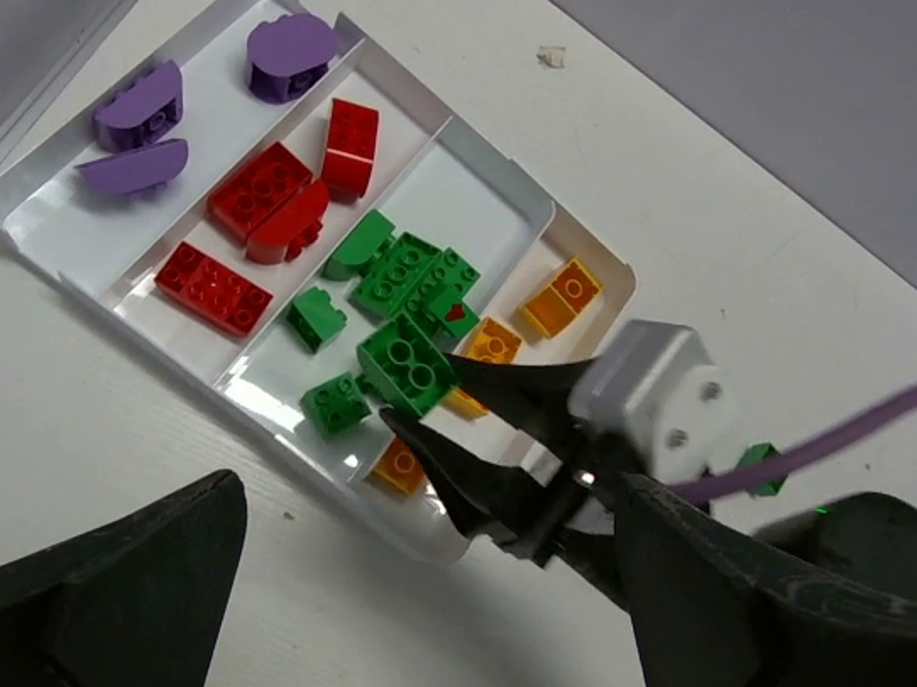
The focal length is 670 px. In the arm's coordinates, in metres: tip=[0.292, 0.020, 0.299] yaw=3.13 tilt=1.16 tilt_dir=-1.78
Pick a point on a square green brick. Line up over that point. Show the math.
Square green brick: pixel (405, 368)
Spot straight below the gripper: (258, 541)
Offset right in the image ~ 0.051 m
Offset up in the image ~ 0.083 m
Image right, in the arm's axes = (cos(yaw), sin(yaw)) = (cos(3.13), sin(3.13)) = (-1.000, 0.012)
Image up, in the arm's axes = (-sin(yaw), cos(yaw)) = (-0.012, -1.000)
Move = offset right * image right + offset up * image up = 0.051 * (-1.000, 0.012) + 0.083 * (-0.012, -1.000) = (-0.052, -0.082) m
Target = tip + move = (0.292, 0.020) + (-0.052, -0.082) = (0.240, -0.062) m
Distance to move = sqrt((-0.052)**2 + (-0.082)**2) = 0.097 m
Lined up to begin with (within 0.02 m)? 0.097 >= 0.02, so no
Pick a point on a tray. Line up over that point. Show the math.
Tray: pixel (447, 186)
Spot straight below the gripper: (258, 541)
Offset right in the image ~ 0.118 m
Offset up in the image ~ 0.263 m
Image right, in the arm's axes = (cos(yaw), sin(yaw)) = (cos(3.13), sin(3.13)) = (-1.000, 0.012)
Image up, in the arm's axes = (-sin(yaw), cos(yaw)) = (-0.012, -1.000)
Move = offset right * image right + offset up * image up = 0.118 * (-1.000, 0.012) + 0.263 * (-0.012, -1.000) = (-0.121, -0.262) m
Target = tip + move = (0.292, 0.020) + (-0.121, -0.262) = (0.171, -0.242) m
Distance to move = sqrt((-0.121)**2 + (-0.262)**2) = 0.289 m
Lined up to begin with (within 0.02 m)? 0.289 >= 0.02, so no
